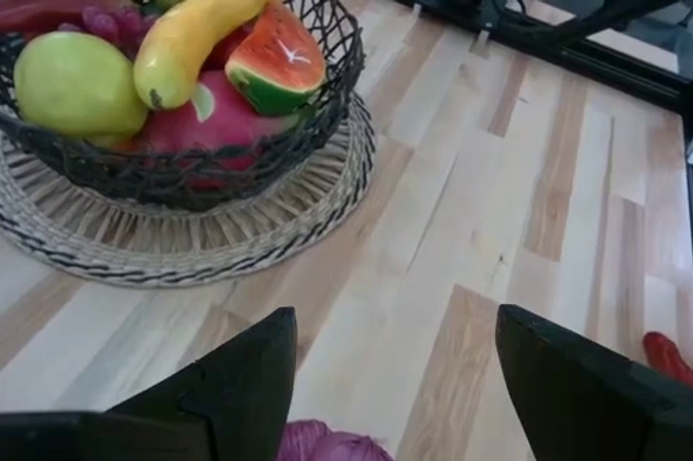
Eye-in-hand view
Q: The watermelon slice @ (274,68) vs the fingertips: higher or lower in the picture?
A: higher
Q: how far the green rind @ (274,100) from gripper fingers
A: about 27.4 cm
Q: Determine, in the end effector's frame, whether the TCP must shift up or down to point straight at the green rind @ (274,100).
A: up
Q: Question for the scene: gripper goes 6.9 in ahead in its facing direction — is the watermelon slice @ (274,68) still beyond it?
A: yes
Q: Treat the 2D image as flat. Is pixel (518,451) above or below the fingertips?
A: below
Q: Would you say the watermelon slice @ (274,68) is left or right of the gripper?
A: left
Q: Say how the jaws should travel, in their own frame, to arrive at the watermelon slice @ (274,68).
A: 7.3 cm left / 7.1 cm up / 26.7 cm forward
